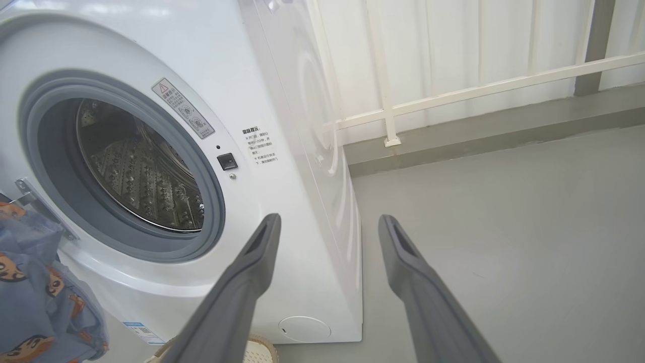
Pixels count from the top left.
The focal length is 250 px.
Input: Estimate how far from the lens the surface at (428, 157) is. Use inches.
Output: Roughly 43.7in
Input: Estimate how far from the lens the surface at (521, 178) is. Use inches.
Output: Roughly 33.4in
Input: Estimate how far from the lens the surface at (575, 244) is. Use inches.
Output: Roughly 22.9in
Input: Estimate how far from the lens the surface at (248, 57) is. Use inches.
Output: Roughly 10.0in
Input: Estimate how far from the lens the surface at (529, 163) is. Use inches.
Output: Roughly 35.6in
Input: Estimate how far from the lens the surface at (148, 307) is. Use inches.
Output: Roughly 21.8in
